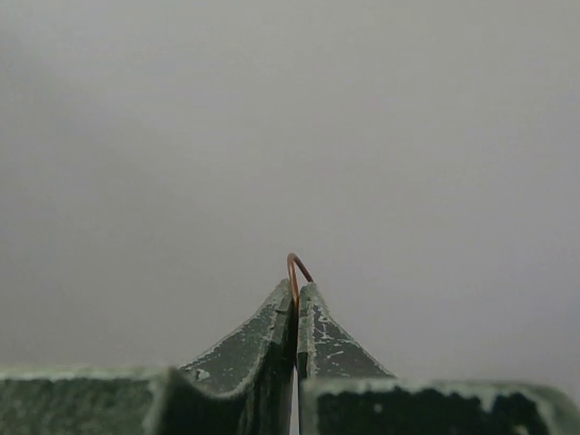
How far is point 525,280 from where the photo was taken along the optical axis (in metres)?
0.87

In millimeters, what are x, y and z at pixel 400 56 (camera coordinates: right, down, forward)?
(170, -245, 699)

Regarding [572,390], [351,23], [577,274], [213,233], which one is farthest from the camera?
[572,390]

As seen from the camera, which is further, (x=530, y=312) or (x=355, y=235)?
(x=530, y=312)

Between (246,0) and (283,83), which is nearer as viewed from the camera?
(246,0)

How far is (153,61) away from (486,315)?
2.440 feet

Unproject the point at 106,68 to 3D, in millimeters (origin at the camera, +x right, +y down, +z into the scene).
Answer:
(-247, -202, 643)

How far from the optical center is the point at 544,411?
0.03 meters

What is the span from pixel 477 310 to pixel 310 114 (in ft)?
1.66

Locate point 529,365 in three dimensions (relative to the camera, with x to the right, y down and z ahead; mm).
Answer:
(512, 316, 937)

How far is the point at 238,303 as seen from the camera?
784mm

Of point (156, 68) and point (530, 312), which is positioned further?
point (530, 312)

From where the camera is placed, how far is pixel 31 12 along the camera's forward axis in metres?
0.61

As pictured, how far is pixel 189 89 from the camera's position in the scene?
66.9cm

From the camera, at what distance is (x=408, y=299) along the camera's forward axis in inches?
33.08

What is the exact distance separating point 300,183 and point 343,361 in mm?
663

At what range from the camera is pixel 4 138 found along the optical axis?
0.65 meters

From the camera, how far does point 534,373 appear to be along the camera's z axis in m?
0.95

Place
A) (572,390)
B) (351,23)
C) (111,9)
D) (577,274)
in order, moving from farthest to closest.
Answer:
(572,390) > (577,274) > (351,23) > (111,9)

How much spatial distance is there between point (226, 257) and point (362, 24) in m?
0.41

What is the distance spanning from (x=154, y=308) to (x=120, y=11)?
1.456 feet

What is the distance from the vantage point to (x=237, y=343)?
9.2cm

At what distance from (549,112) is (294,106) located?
44.5 cm
